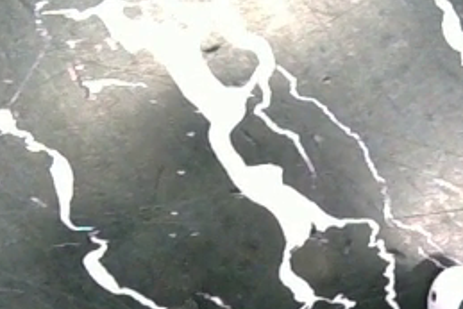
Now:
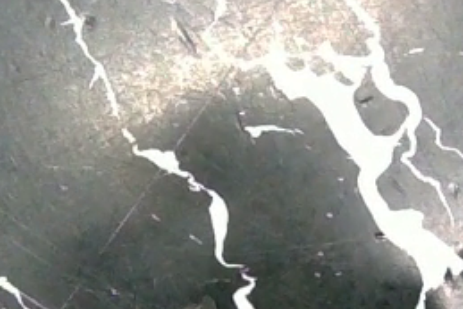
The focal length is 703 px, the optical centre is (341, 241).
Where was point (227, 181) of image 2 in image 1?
[68, 139]
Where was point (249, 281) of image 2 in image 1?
[100, 244]
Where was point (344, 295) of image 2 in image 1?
[202, 256]
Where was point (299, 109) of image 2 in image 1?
[140, 62]
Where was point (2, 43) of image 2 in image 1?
out of view
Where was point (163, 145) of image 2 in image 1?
out of view
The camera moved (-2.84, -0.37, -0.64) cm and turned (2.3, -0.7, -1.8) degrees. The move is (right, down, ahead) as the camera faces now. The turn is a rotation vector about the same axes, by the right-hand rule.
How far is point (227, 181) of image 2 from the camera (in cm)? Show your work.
In image 1: (68, 139)
Lens distortion: small
Without the rotation = (68, 139) rotated by (-2.3, 0.7, 1.8) degrees = (82, 160)
Disparity in x = 82 - 227 = -145 px
Pixels from centre = 82 - 341 = -259 px
Depth = (focal length · move right - pixels from centre · move ahead) / disparity = (703 · (-2.84) - (-259) · (-0.64)) / (-145) = (-1996.52 - 165.76) / (-145) = -2162.28 / (-145) = 14.9 cm
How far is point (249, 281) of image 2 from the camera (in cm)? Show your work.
In image 1: (100, 244)
Lens distortion: small
Without the rotation = (100, 244) rotated by (-2.3, 0.7, 1.8) degrees = (109, 265)
Disparity in x = 109 - 249 = -140 px
Pixels from centre = 109 - 341 = -232 px
Depth = (focal length · move right - pixels from centre · move ahead) / disparity = (703 · (-2.84) - (-232) · (-0.64)) / (-140) = (-1996.52 - 148.48) / (-140) = -2145 / (-140) = 15.3 cm
